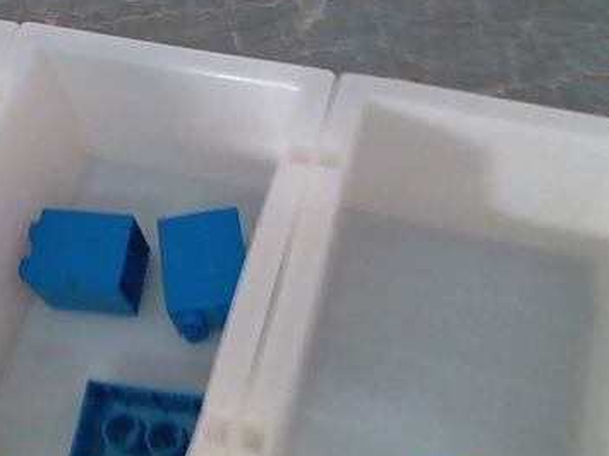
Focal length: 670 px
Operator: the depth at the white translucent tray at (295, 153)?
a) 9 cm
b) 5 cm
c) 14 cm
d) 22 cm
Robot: d
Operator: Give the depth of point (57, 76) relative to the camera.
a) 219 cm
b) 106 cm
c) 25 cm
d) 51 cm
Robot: c
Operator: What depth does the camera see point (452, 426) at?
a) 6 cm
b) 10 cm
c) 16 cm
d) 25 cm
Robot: d
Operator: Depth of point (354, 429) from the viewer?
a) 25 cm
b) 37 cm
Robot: a
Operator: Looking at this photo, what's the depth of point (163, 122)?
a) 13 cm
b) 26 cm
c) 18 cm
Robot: b
